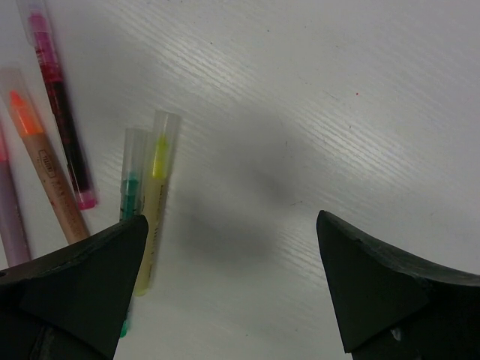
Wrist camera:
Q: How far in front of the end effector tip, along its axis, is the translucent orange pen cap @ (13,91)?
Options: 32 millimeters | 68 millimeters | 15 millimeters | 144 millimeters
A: 68 millimeters
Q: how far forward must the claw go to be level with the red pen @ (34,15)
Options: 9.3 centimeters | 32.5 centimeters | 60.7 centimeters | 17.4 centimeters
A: 9.3 centimeters
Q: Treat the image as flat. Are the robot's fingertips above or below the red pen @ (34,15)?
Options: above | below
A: below
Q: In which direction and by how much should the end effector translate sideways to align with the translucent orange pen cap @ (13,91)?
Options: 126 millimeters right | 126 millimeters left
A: 126 millimeters left
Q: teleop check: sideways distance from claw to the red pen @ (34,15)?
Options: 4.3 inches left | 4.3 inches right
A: 4.3 inches left
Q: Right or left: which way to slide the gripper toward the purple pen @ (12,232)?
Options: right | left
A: left
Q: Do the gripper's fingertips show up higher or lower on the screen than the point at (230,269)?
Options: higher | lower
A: higher
